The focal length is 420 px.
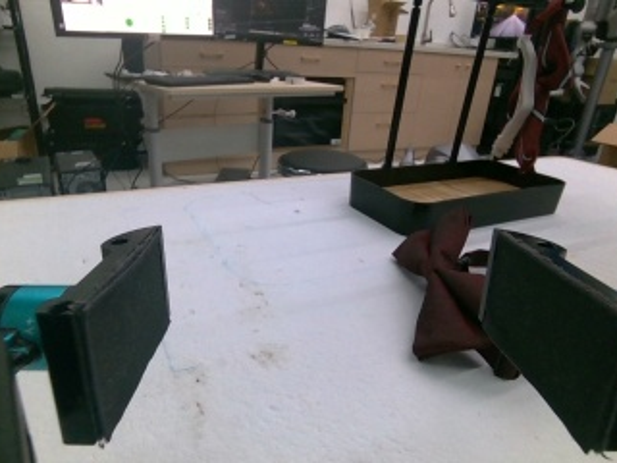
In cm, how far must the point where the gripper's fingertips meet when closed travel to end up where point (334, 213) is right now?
27.0

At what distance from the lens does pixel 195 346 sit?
20.1 cm

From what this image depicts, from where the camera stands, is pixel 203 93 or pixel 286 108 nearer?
pixel 203 93

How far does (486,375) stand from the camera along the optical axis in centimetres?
20.0

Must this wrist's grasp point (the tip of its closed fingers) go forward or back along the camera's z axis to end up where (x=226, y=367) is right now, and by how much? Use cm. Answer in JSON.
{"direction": "forward", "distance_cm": 7.6}

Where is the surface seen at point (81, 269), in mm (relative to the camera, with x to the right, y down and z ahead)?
(-146, 24, 260)

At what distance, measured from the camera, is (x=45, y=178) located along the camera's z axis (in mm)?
1303

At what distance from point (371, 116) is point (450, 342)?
295.5 centimetres

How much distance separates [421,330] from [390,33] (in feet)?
10.05

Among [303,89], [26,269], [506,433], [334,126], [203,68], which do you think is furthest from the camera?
[334,126]

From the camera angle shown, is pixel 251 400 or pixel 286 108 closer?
pixel 251 400

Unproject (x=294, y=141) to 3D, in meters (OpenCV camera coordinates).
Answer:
(-0.107, -0.630, 2.946)

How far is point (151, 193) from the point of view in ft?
1.30

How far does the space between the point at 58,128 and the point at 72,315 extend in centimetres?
272.1

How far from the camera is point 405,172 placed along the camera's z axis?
43.7 centimetres

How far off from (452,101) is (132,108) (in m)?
2.26

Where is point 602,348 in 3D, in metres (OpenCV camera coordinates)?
(0.045, 0.018, 0.067)

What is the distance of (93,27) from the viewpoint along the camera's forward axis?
139.7cm

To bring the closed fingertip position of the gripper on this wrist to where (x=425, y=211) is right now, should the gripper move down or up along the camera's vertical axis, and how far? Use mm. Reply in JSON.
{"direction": "up", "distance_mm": 23}

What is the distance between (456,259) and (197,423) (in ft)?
0.57

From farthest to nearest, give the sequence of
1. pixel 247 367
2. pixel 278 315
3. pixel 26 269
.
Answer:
pixel 26 269, pixel 278 315, pixel 247 367

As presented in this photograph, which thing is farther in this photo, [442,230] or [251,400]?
[442,230]

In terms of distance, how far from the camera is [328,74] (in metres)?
2.73

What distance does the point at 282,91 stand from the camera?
157.2 cm

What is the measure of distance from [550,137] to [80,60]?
341.0 centimetres

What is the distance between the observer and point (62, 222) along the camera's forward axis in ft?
1.06

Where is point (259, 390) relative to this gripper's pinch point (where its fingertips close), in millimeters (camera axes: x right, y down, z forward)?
(-24, 61, 65)
